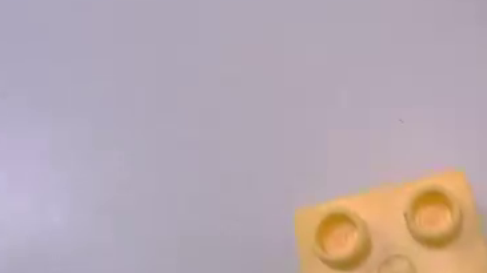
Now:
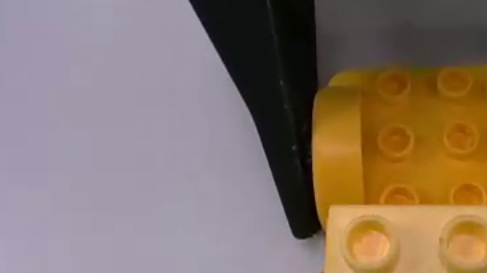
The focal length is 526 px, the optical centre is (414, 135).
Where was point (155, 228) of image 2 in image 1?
out of view
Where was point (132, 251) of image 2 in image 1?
out of view
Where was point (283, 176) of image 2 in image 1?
moved
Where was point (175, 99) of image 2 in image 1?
out of view
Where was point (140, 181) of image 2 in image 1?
out of view
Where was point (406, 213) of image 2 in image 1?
moved
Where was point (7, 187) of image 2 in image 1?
out of view
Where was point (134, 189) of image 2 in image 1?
out of view
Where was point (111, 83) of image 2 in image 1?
out of view
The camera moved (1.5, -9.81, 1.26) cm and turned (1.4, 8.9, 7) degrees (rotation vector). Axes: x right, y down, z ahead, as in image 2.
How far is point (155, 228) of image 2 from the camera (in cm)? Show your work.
In image 1: out of view, so can't triangulate
Estimated depth ≈ 14.2 cm
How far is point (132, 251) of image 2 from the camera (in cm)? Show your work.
In image 1: out of view, so can't triangulate
Estimated depth ≈ 13.9 cm
